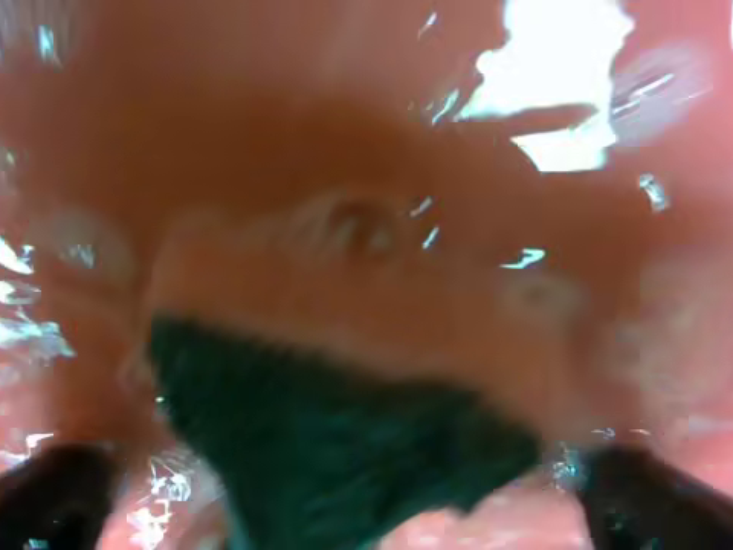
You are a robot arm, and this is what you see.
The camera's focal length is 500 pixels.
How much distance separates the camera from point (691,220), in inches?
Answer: 2.6 in
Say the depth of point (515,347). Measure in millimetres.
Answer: 75 mm
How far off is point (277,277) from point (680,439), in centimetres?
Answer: 7.7 cm
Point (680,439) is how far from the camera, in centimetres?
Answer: 8.9 cm
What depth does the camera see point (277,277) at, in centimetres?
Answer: 6.8 cm
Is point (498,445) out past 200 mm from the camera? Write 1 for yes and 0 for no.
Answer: 0
